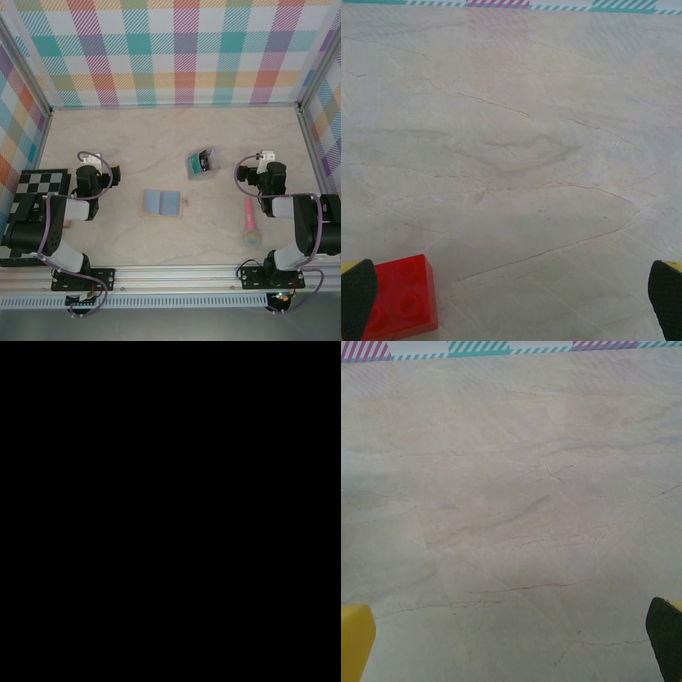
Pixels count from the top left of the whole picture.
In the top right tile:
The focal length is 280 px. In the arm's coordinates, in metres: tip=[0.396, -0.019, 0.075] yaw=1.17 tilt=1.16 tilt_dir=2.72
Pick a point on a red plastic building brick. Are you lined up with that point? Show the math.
Red plastic building brick: pixel (403, 298)
Going straight down, the gripper lands at: (507, 318)
Error right in the picture: about -0.047 m
Error up in the picture: about 0.004 m
Picture right, in the arm's axes = (cos(yaw), sin(yaw)) = (cos(1.17), sin(1.17)) = (0.390, 0.921)
Picture up, in the arm's axes = (-sin(yaw), cos(yaw)) = (-0.921, 0.390)
Move = error right * picture right + error up * picture up = -0.047 * (0.390, 0.921) + 0.004 * (-0.921, 0.390) = (-0.022, -0.042) m
New position = tip + move = (0.396, -0.019) + (-0.022, -0.042) = (0.374, -0.061) m
Length of the move = sqrt((-0.022)^2 + (-0.042)^2) = 0.047 m
Lined up (within 0.02 m)? 0.047 >= 0.02, so no
